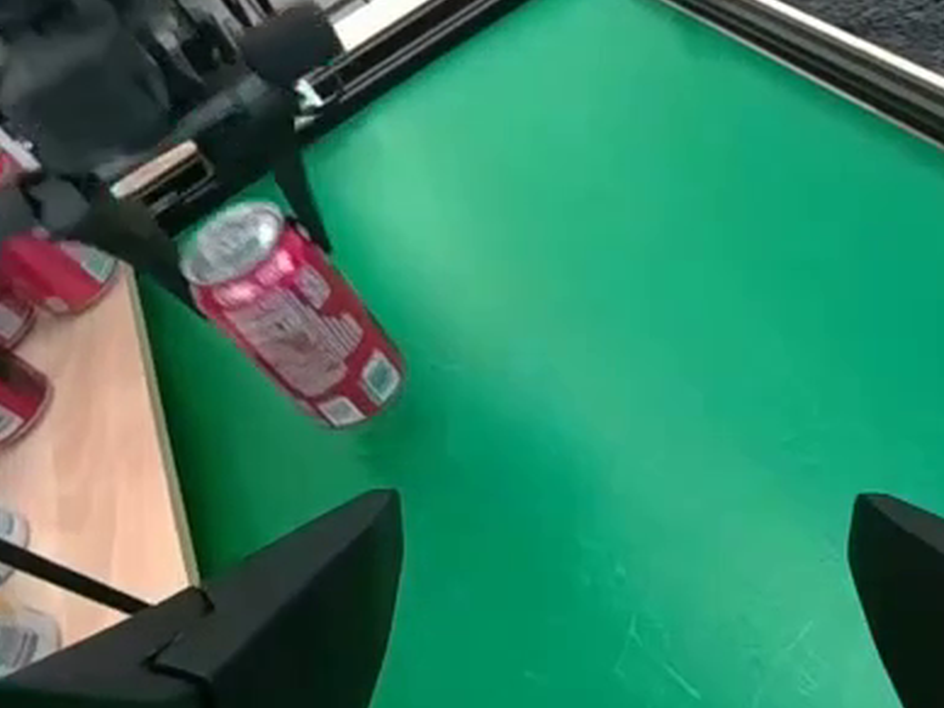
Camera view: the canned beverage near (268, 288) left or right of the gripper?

left

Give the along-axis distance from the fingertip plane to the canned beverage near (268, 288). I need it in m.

0.263

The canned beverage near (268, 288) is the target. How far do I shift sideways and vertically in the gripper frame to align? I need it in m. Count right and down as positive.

(-0.146, 0.028)

